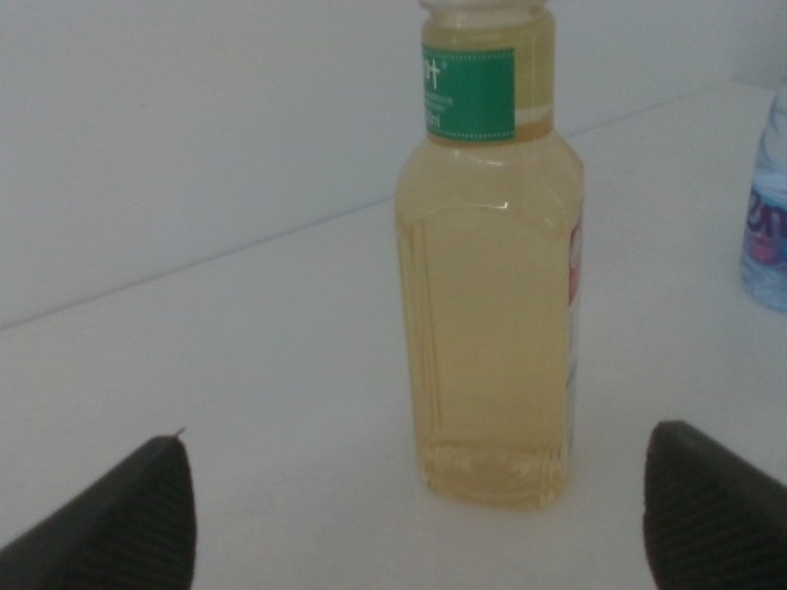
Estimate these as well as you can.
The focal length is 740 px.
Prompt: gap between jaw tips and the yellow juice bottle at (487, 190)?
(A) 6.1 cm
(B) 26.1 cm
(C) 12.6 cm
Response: C

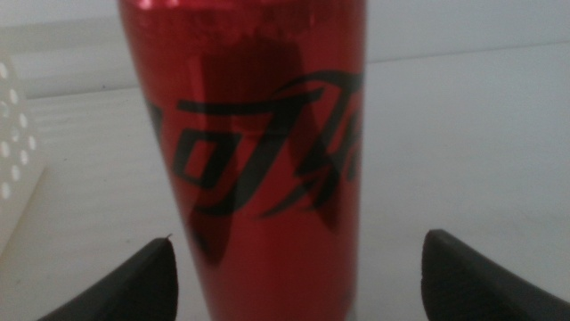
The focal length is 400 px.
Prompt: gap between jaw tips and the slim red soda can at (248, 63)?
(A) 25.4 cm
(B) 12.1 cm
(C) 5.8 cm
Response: B

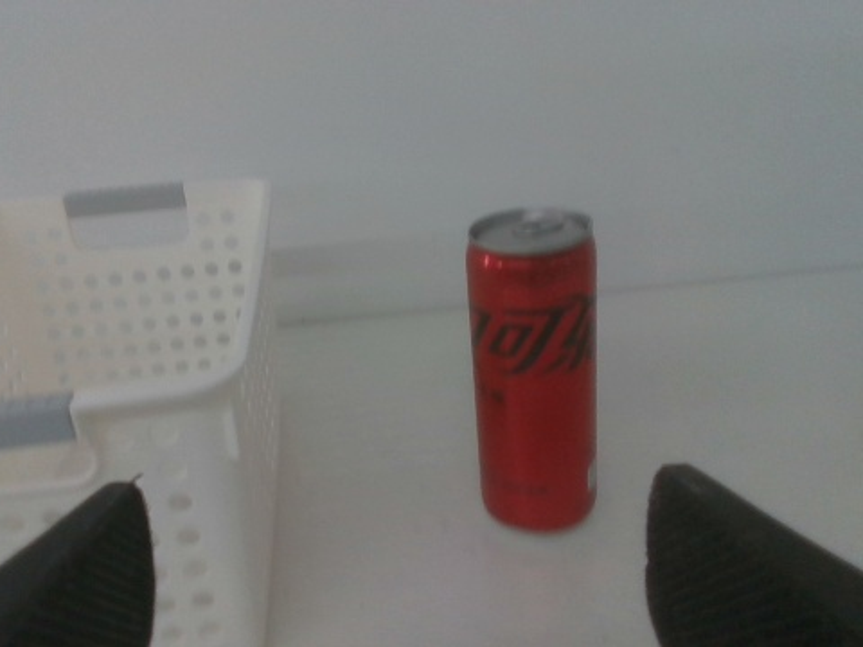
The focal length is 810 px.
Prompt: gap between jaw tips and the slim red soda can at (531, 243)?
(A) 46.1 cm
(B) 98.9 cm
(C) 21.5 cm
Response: C

